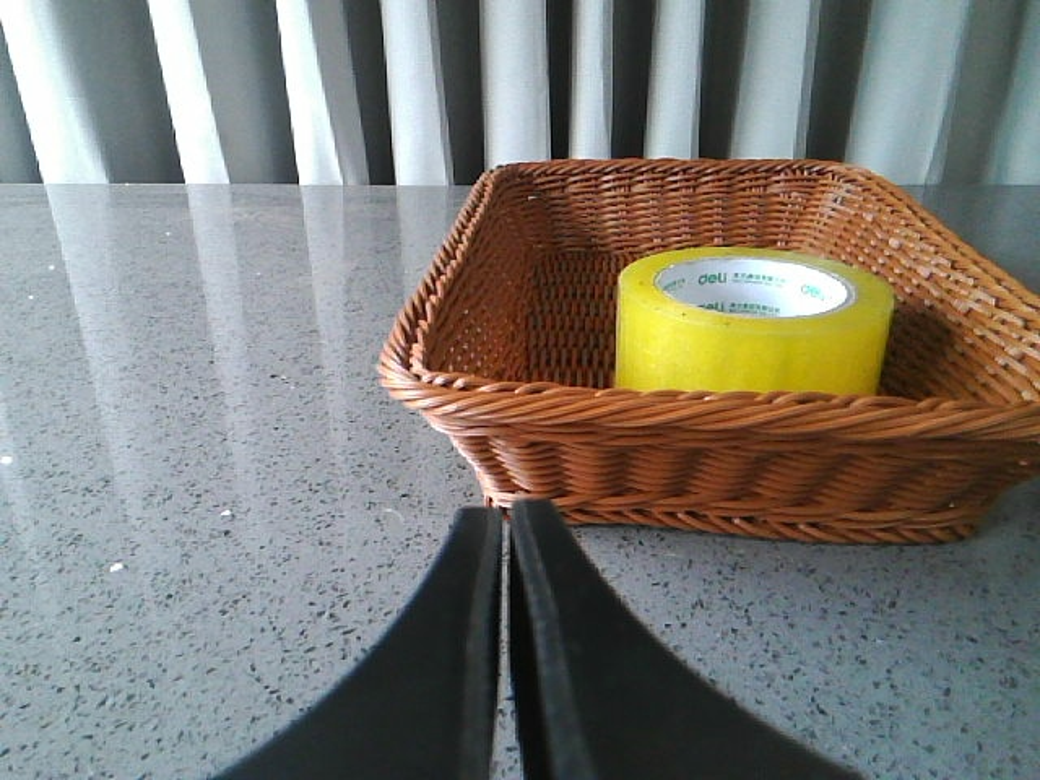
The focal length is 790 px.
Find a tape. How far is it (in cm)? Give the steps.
Position in the image: (712, 317)
Edges: (618, 316), (889, 323)
Span in pixels = √((889 − 618)² + (323 − 316)²) = 271 px
Actual span ≈ 10.6 cm
Distance = focal length × actual span ÷ span in pixels = 790 × 10.6 ÷ 271 = 30.9 cm
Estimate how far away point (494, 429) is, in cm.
25.4
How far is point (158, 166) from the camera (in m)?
0.79
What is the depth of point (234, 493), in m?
0.32
